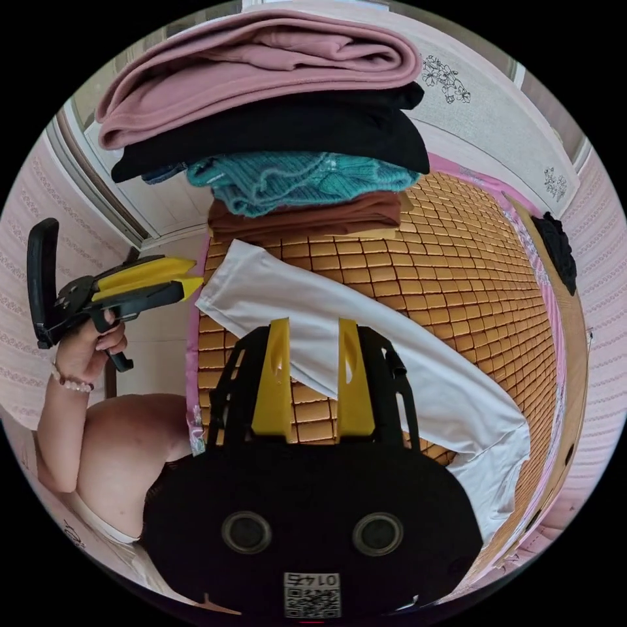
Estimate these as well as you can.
From the camera, how far is the bamboo mat located at x=457, y=261? No need to be exact.
24 cm
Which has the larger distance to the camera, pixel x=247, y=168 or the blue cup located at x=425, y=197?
I can't answer that: there isn't a blue cup in the photo.
At which pixel can you see the white long sleeve, and how far away, in cm?
x=428, y=372, 19 cm
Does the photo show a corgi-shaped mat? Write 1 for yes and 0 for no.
0
I'd like to know the distance between pixel x=426, y=359 and pixel x=373, y=235. No need to be exact.
18 cm
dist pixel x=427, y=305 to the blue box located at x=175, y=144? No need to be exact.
No blue box in view, so I can't say.
